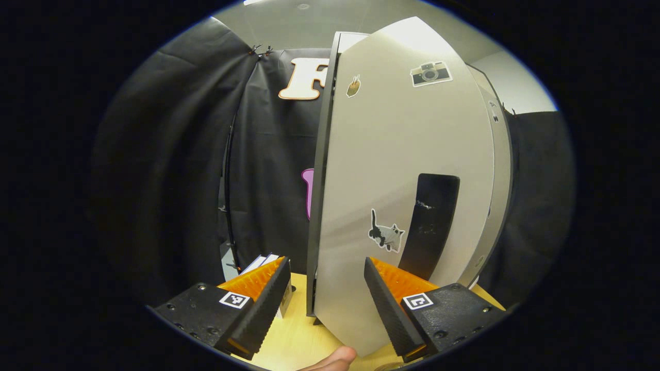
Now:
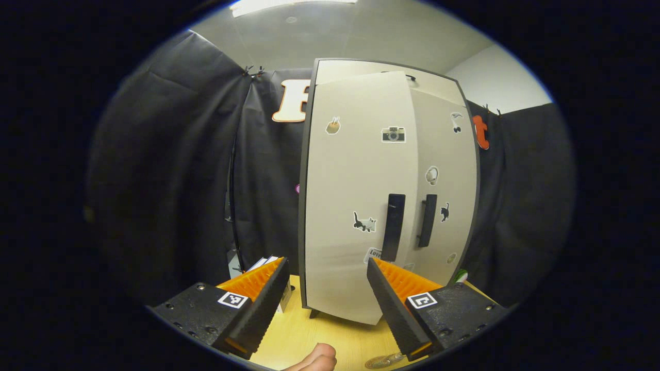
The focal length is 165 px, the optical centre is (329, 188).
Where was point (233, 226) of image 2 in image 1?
[228, 217]
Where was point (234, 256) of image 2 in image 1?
[227, 251]
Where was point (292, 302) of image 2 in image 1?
[292, 305]
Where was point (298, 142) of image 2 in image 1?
[307, 121]
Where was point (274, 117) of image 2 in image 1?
[281, 94]
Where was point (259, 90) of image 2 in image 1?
[266, 68]
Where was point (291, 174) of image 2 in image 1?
[296, 157]
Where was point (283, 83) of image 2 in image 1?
[293, 61]
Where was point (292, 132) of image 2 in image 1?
[301, 111]
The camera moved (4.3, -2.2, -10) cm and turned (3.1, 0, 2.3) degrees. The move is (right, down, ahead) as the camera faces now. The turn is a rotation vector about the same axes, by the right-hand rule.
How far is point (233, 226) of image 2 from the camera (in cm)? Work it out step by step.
Match in image 1: (228, 217)
Lens distortion: too large to triangulate
Depth by eye ≈ 72.2 cm
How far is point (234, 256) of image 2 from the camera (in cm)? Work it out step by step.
Match in image 1: (227, 251)
Lens distortion: too large to triangulate
Depth by eye ≈ 73.6 cm
